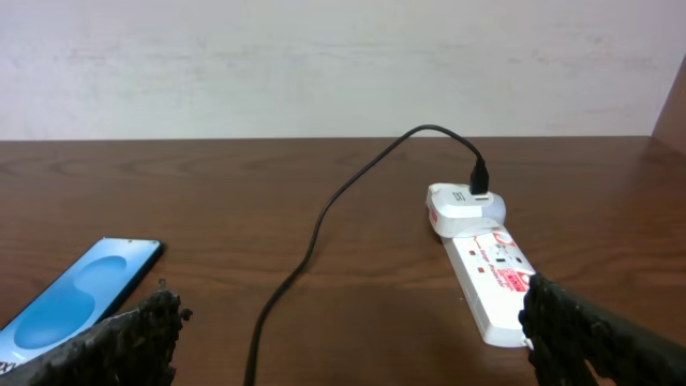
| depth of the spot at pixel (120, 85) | 56.9 cm |
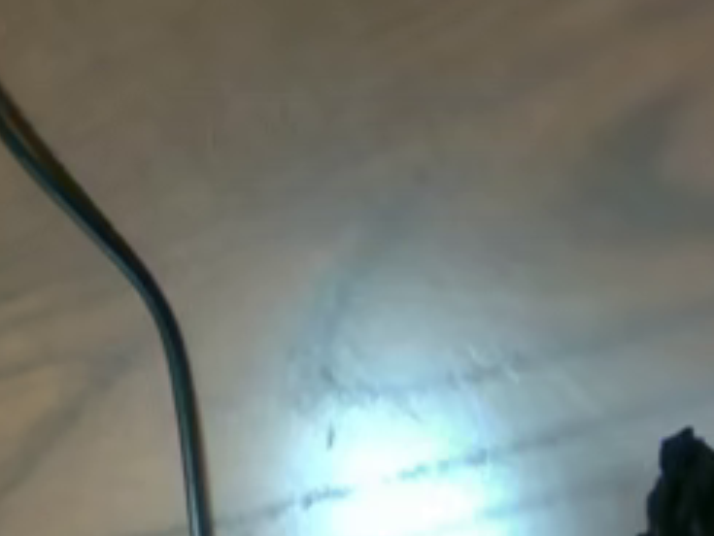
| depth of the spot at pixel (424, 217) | 26.3 cm |
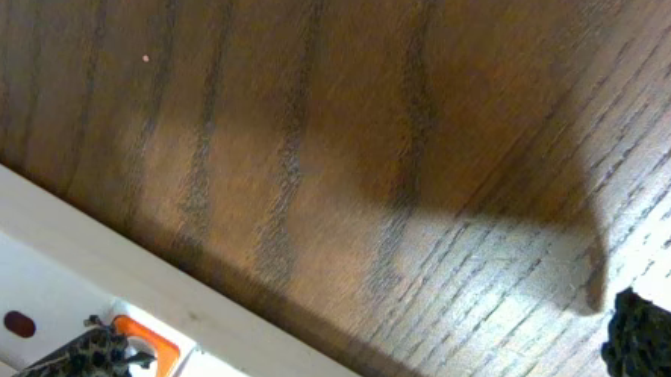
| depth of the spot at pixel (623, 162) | 9.0 cm |
